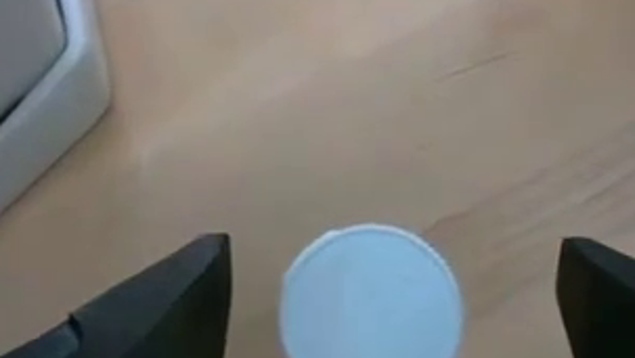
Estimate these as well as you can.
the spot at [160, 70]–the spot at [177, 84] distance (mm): 6
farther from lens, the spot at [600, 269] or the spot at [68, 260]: spot at [68, 260]
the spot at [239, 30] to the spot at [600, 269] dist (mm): 116
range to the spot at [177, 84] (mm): 175
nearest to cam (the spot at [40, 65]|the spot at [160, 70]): spot at [40, 65]
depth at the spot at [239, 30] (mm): 177
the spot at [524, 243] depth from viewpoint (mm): 158
